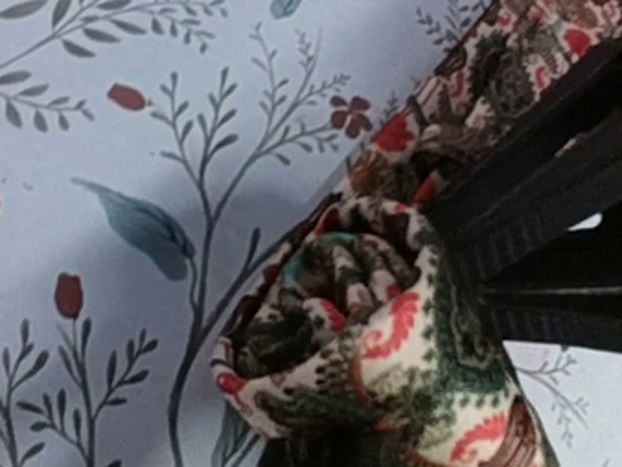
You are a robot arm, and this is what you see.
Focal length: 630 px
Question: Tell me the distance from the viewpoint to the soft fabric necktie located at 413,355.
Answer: 8.4 cm

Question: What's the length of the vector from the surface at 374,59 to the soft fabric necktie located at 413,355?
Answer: 12.0 cm

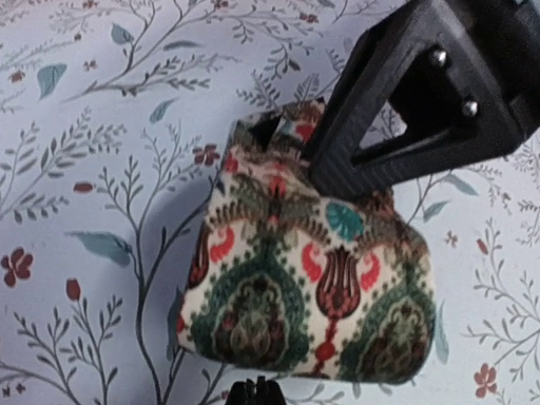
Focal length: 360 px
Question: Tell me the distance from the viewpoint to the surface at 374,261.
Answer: 10.0 cm

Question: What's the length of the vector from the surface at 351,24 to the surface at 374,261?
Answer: 26.4 cm

